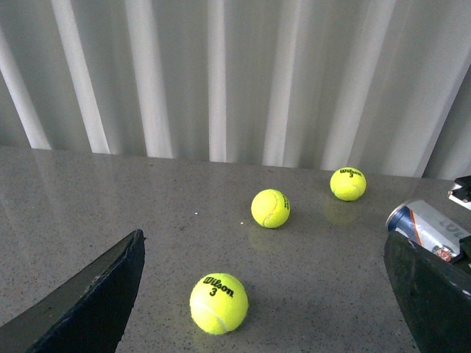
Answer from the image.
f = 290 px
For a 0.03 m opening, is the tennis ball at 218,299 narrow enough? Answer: no
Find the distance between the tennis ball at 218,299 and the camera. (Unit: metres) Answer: 0.327 m
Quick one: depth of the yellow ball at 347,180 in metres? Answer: 0.581 m
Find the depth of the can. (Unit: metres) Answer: 0.375 m
